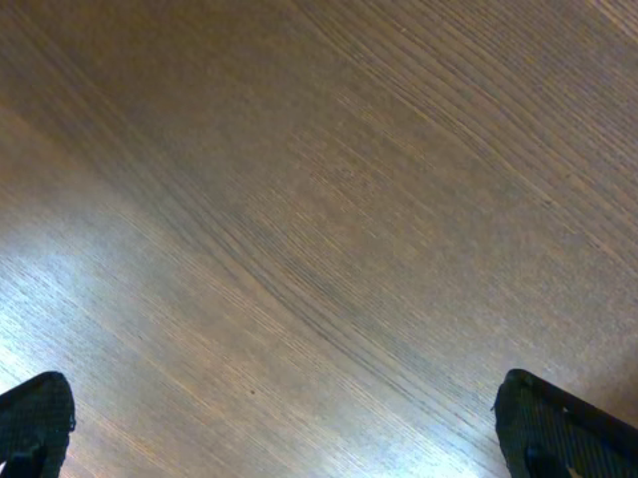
(1) Give me the range from the camera to pixel (363, 215). Answer in metres. Round it.
Solution: 0.30
(2) depth from camera for pixel (464, 247)
Answer in metres. Round it.
Solution: 0.30
(3) distance from camera to pixel (29, 158) (metres)? Round it.
Solution: 0.31
(4) Tell me the distance between pixel (545, 243) and pixel (633, 193). Answer in metres. Round it.
Solution: 0.06
(5) the depth at pixel (386, 178) (metres)? Round it.
Solution: 0.29
